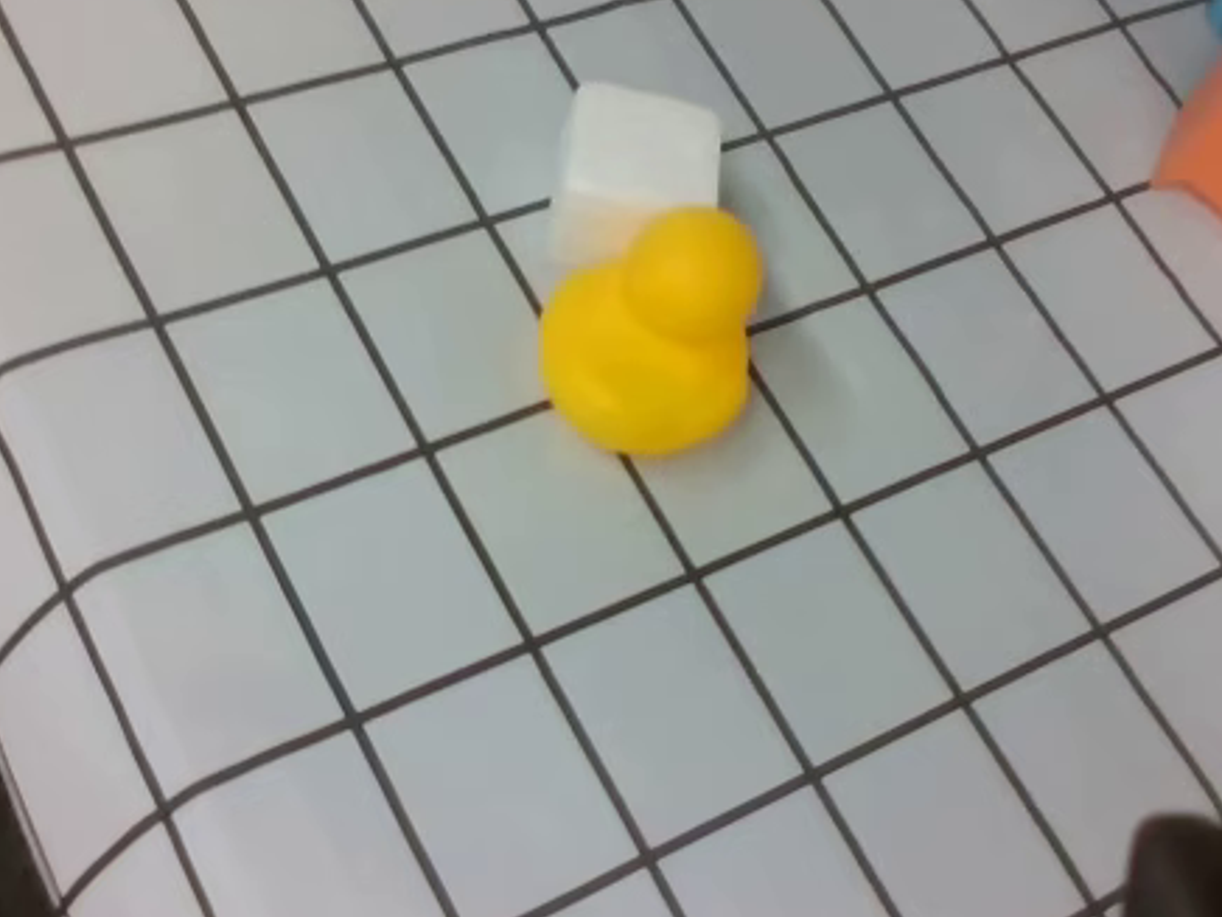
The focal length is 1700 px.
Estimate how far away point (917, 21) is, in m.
0.440
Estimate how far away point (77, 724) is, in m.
0.314
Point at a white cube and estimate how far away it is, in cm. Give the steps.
Location: (643, 152)
Opposite edges: (560, 171), (716, 194)
Span in pixels = sqrt((716 - 560)**2 + (194 - 171)**2) = 158 px
Real span ~ 3.4 cm
Depth = focal length * real span / span in pixels = 1700 * 3.4 / 158 = 36.6 cm
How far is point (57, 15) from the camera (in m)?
0.380
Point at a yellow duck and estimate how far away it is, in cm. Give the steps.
Location: (643, 329)
Opposite edges: (651, 222), (651, 452)
Span in pixels = 452 - 222 = 230 px
Real span ~ 4.7 cm
Depth = focal length * real span / span in pixels = 1700 * 4.7 / 230 = 34.7 cm
